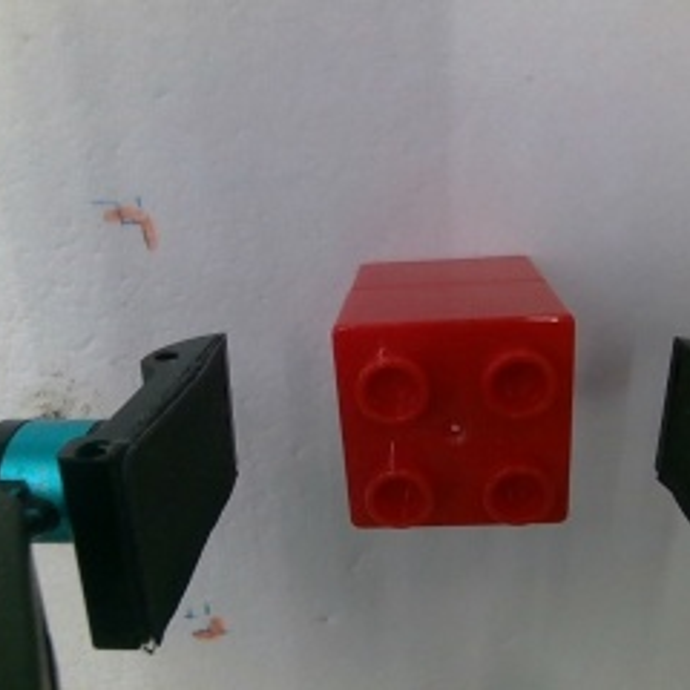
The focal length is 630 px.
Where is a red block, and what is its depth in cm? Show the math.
Pixel: (455, 392)
Endpoints: (338, 395), (571, 389)
Apparent size = sqrt((571 - 338)^2 + (395 - 389)^2) = 233 px
Physical size: about 3.0 cm
Depth = focal length * physical size / apparent size = 630 * 3.0 / 233 = 8.1 cm
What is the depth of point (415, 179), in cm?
11.5
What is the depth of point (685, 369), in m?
0.10
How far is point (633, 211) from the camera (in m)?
0.11
